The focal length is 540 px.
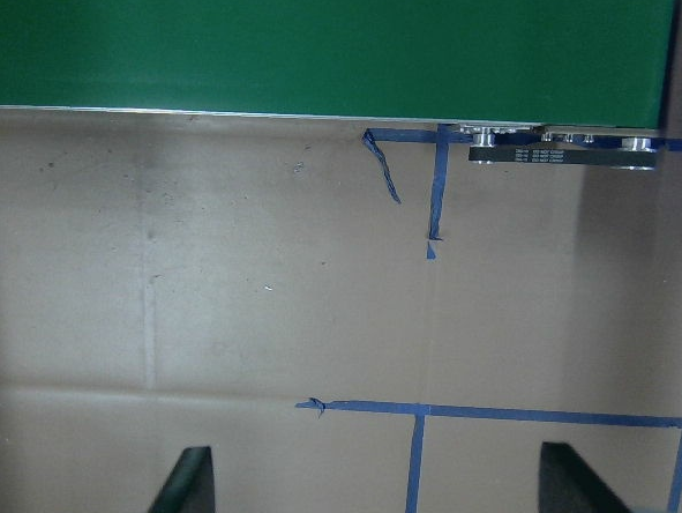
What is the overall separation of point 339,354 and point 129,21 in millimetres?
306

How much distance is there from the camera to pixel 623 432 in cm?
48.1

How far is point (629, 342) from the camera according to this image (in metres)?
0.467

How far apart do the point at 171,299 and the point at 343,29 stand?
10.53 inches

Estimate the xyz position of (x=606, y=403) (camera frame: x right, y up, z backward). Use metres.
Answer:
(0.235, -0.131, -0.477)

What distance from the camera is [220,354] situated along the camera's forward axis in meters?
0.480

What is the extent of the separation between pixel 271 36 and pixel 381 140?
0.408ft

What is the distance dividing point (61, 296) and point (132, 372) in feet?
0.303

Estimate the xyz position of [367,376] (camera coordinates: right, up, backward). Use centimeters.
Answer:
(2.4, -10.7, -47.9)

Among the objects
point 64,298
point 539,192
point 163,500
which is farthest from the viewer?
point 64,298

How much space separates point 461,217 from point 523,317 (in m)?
0.103

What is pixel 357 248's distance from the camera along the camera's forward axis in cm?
46.0

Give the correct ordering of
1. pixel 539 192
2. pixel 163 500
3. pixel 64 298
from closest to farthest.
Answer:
1. pixel 163 500
2. pixel 539 192
3. pixel 64 298

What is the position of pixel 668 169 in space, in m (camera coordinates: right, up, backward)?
(0.267, 0.071, -0.440)

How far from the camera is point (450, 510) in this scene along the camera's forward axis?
19.66 inches

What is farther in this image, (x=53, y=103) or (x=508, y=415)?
(x=508, y=415)

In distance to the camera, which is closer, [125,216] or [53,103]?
[53,103]

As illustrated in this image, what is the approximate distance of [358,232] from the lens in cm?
45.7

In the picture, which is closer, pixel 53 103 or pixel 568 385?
pixel 53 103

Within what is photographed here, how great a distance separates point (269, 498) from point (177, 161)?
1.053 ft

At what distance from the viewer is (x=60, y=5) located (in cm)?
36.5

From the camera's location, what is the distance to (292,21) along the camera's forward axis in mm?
362

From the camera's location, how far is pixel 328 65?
366 mm
